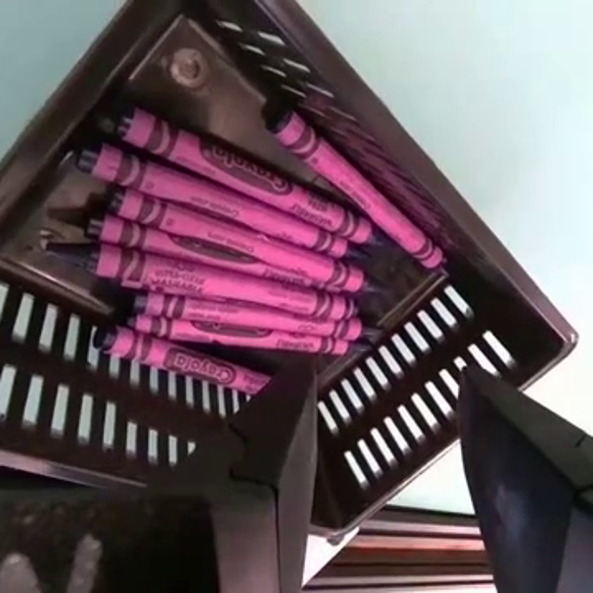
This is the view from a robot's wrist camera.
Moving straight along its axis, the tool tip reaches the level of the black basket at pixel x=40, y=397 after 1.7 centimetres.
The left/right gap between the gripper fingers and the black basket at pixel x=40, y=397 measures 8.2 centimetres to the left.
